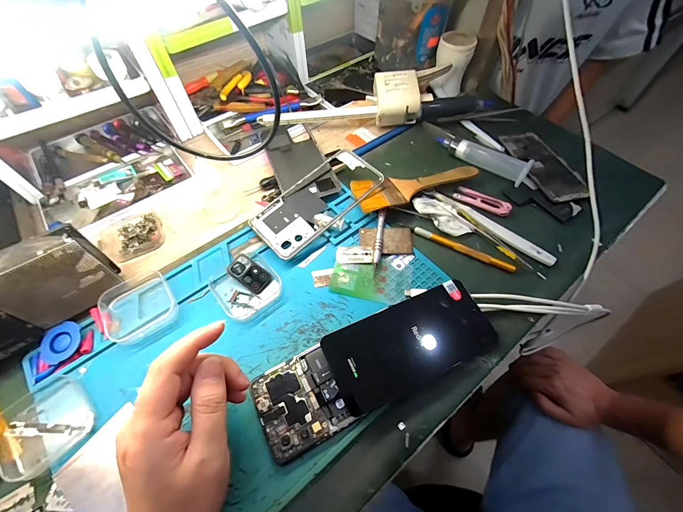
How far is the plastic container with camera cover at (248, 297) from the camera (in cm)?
32.1
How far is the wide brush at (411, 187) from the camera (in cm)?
38.9
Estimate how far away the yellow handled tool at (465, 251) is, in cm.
34.8
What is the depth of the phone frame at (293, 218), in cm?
36.8
